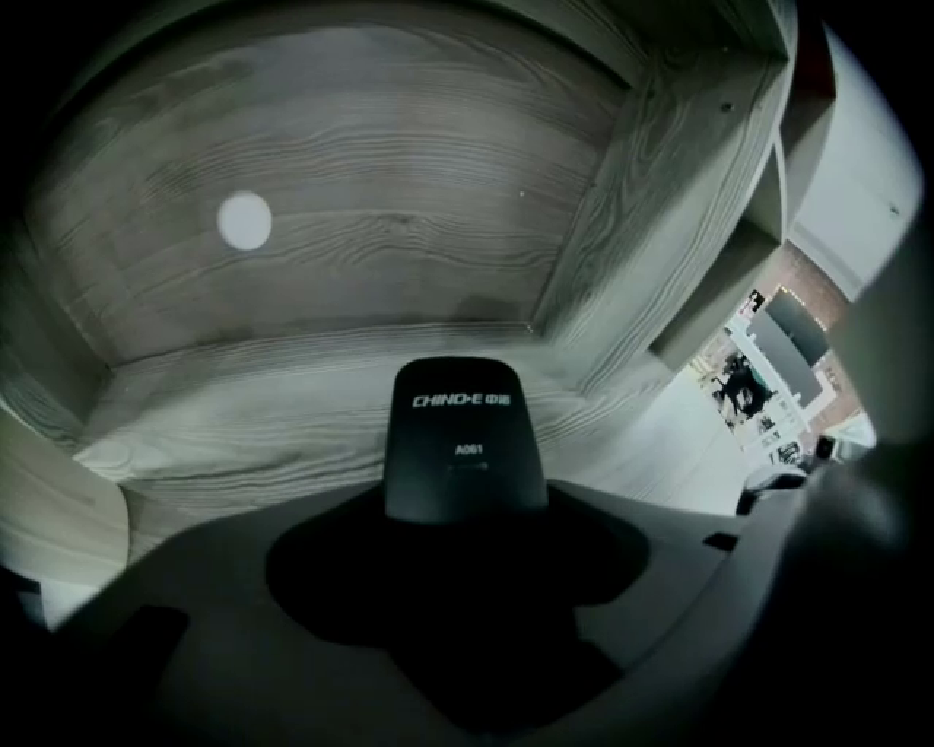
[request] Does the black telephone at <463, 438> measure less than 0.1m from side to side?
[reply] Yes.
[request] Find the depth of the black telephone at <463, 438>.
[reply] About 8.6cm.
